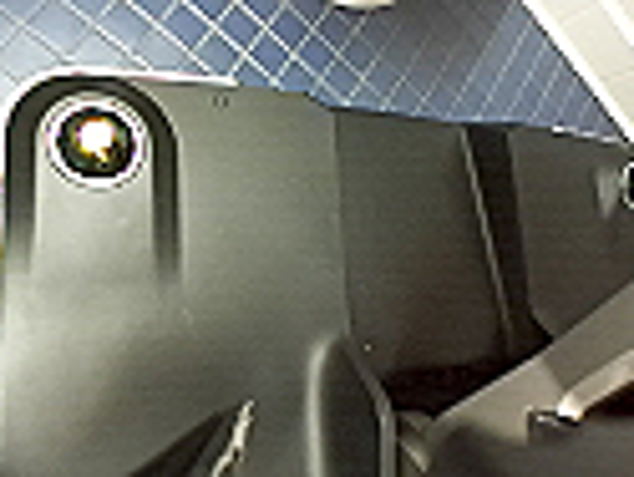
Q: Guess how far the spot at pixel (398, 83) is from the lens. Measure in cm. A rough figure will do. Reply in plain English.
A: The spot at pixel (398, 83) sits about 72 cm away.
Q: Let me know the depth of the spot at pixel (398, 164). Measure in cm. A rough figure will do. Reply in plain English.
A: Its depth is about 44 cm.
Q: Is the round fitting @ (93, 144) set back farther from the camera than the spot at pixel (423, 317)?
A: no
Q: Which one's further back, the spot at pixel (357, 337) or the spot at pixel (276, 444)? Reply in plain English.
A: It's the spot at pixel (357, 337).
Q: For the spot at pixel (590, 119) and the spot at pixel (27, 180), which is farther from the camera? Reply in plain English.
A: I think the spot at pixel (590, 119).
